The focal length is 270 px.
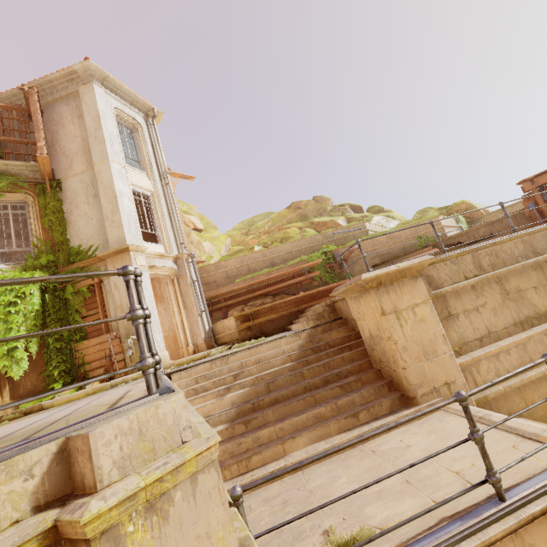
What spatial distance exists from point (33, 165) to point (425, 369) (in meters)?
14.8

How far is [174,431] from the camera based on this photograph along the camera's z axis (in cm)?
169

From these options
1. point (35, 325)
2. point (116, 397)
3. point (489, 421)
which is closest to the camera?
point (116, 397)

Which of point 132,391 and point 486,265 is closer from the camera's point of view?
point 132,391

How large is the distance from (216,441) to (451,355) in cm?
493

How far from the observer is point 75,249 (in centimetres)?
1068

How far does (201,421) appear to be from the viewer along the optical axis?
2.19m

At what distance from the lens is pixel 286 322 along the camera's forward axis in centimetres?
1119

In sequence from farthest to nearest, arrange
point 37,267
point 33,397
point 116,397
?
point 37,267 → point 116,397 → point 33,397

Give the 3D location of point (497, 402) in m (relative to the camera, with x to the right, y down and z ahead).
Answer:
(4.42, 2.55, 5.39)

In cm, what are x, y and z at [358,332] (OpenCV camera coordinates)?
(214, 149, 688)

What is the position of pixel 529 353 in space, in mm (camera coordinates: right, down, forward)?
(5378, 1679, 5746)

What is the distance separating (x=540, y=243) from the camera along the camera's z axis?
22.1 feet

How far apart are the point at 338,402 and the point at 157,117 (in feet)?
54.2

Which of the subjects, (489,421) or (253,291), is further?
(253,291)

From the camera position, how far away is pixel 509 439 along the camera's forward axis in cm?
337

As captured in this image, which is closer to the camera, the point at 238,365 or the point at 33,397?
the point at 33,397

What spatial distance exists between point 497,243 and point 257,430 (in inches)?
269

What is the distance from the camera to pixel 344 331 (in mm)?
7145

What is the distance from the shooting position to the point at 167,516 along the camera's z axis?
4.72 feet

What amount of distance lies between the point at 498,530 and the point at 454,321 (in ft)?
14.1

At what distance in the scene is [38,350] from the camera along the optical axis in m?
9.72

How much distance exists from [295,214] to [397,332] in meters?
24.5
